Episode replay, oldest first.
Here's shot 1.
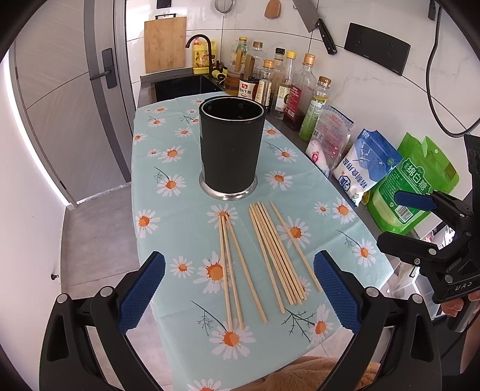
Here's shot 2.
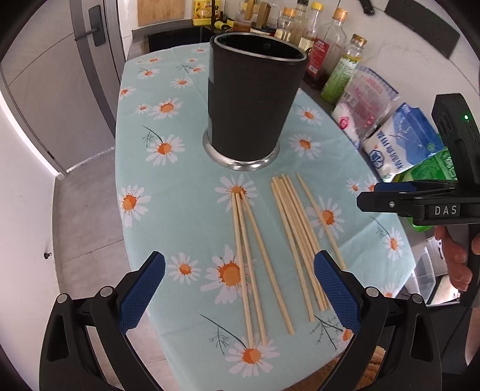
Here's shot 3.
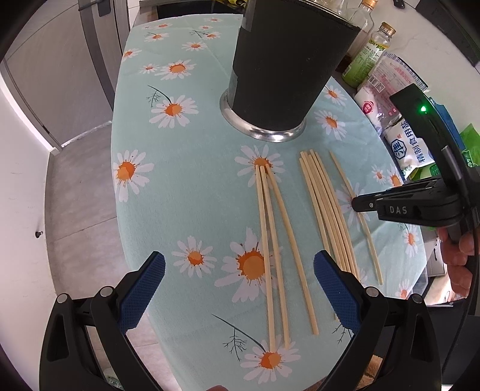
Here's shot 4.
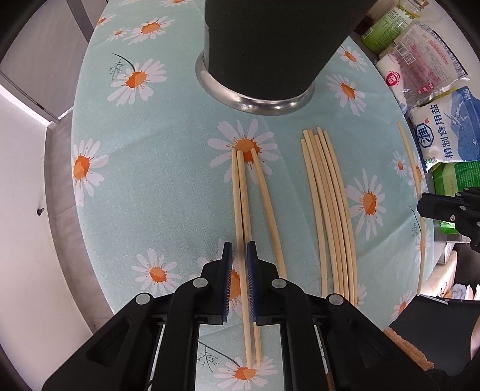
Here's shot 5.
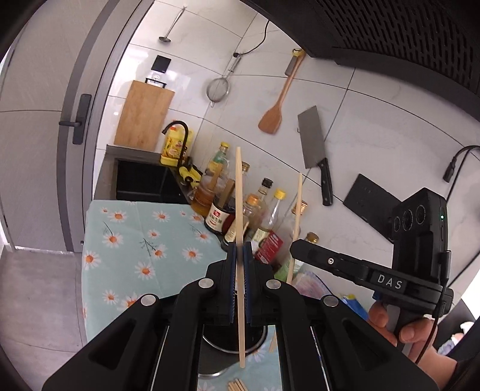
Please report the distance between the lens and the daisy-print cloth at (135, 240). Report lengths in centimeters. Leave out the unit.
43.8
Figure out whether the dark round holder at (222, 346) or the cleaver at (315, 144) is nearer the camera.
dark round holder
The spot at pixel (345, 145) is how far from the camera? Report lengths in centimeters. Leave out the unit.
41.3
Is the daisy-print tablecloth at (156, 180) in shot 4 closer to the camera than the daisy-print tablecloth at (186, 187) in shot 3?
Yes
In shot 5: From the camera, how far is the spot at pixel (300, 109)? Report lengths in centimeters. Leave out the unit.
52.4
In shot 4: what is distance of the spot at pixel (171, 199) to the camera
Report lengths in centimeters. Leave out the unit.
12.8
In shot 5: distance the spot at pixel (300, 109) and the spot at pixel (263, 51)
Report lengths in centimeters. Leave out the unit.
44.6
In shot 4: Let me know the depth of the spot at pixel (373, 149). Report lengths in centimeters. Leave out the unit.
16.2
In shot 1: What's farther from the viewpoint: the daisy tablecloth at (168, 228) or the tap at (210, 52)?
tap
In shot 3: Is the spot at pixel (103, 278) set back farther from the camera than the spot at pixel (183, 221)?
Yes
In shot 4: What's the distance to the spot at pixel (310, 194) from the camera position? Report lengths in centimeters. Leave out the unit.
14.4
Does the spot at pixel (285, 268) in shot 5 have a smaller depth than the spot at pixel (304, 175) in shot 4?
No
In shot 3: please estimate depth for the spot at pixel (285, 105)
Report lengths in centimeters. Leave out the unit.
16.8
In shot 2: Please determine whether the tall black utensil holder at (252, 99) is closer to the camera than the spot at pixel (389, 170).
Yes
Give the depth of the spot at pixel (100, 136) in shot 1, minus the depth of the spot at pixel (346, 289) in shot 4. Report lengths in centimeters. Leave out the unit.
85.4
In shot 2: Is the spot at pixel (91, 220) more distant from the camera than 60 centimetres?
Yes
